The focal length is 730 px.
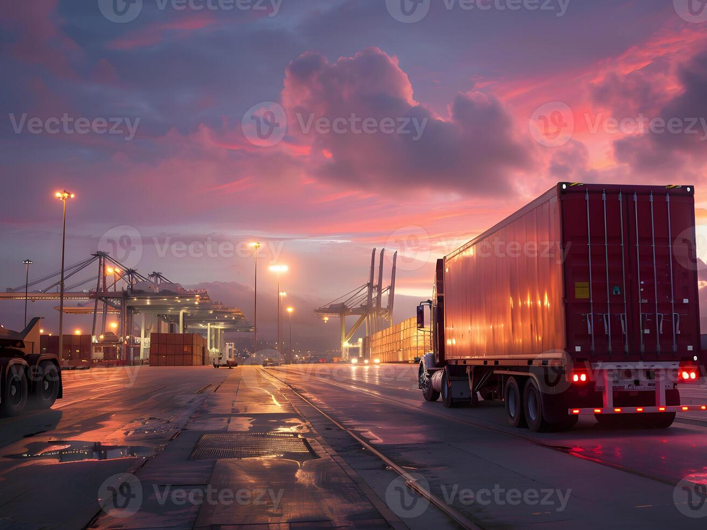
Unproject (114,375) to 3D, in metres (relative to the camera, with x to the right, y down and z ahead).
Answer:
(-17.97, 8.29, 55.79)

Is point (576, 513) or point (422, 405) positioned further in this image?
point (422, 405)

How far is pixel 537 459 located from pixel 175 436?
701 centimetres

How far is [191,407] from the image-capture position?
21395 millimetres

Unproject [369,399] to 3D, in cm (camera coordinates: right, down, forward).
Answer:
(56, 460, 2509)

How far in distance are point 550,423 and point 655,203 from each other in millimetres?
4512

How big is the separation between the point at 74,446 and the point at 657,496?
939 cm

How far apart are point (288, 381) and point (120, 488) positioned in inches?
1274

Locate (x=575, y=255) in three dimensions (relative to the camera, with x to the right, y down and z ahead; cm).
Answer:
(393, -17, 1286)

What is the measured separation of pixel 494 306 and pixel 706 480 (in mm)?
8013

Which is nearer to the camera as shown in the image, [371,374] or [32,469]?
[32,469]

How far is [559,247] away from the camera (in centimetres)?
1279

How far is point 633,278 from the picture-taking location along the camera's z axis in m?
13.1

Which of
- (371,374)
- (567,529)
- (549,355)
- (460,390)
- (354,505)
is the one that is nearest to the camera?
(567,529)

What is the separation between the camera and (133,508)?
7.59 metres

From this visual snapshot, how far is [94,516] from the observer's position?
7.25 m

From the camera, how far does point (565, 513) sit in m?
7.05

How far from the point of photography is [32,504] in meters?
7.91

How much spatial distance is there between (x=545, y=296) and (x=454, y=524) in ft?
23.8

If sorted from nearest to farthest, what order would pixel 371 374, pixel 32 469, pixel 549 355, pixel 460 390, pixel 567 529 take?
1. pixel 567 529
2. pixel 32 469
3. pixel 549 355
4. pixel 460 390
5. pixel 371 374

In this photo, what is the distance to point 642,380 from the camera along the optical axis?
1296cm

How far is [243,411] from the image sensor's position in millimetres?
19792

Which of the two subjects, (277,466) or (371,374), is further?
(371,374)
